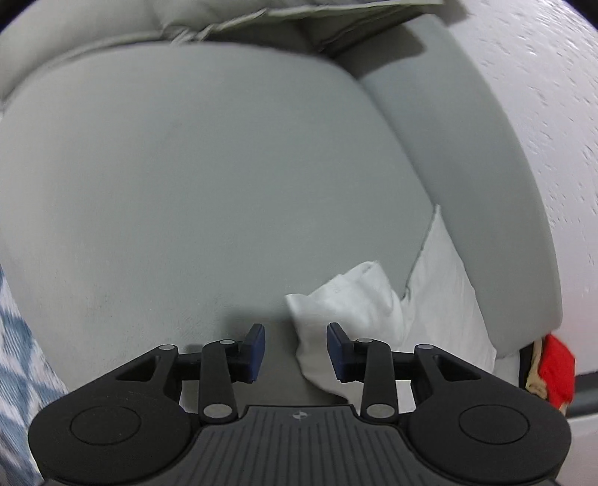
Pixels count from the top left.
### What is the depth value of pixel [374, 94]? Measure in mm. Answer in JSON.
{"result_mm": 488}

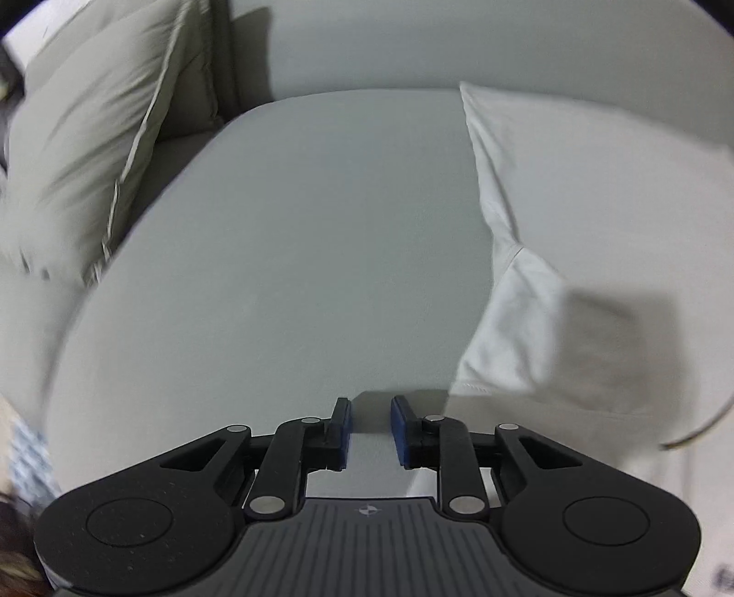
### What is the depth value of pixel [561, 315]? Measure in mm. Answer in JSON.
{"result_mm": 183}

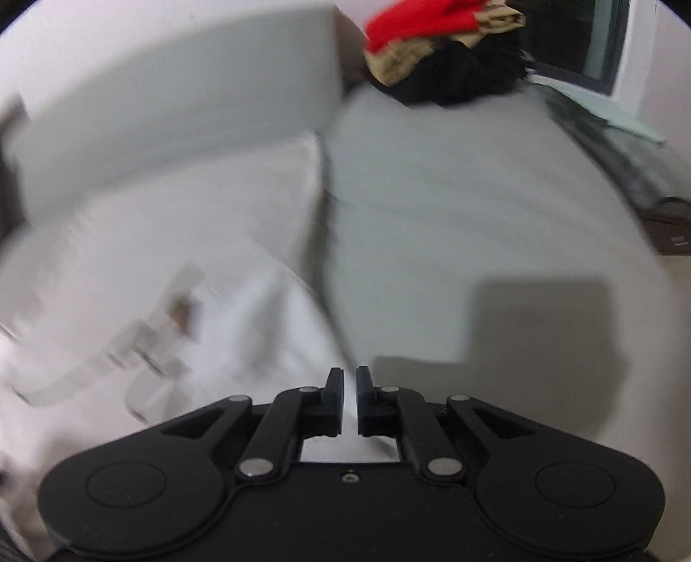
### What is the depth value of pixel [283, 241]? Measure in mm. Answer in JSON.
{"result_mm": 289}

